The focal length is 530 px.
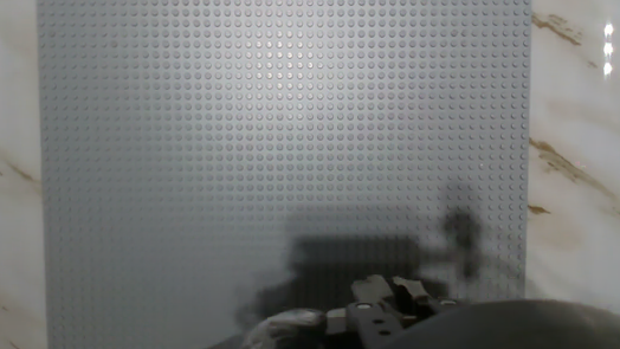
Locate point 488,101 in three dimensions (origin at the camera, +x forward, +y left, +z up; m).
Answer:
(0.422, -0.138, 0.057)

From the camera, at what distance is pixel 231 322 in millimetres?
421

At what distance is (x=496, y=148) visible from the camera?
42.4 centimetres

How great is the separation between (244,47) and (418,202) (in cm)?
18.2

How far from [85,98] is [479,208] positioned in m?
0.318

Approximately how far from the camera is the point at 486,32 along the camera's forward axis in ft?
1.379

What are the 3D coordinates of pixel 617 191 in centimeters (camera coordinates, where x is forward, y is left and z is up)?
(42.9, -24.1, -1.3)

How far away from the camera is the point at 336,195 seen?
1.380ft

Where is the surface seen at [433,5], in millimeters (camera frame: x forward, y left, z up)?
(418, -95, 131)

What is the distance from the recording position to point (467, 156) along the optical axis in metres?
0.423

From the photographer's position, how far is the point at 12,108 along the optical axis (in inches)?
16.11

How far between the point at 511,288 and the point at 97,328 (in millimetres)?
327

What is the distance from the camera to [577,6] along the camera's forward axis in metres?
0.424

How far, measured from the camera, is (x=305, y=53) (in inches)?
16.42

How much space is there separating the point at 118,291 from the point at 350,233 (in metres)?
0.187

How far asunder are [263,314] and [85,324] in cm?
13.9

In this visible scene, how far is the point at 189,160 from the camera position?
0.416 m

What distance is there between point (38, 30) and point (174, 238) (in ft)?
0.627
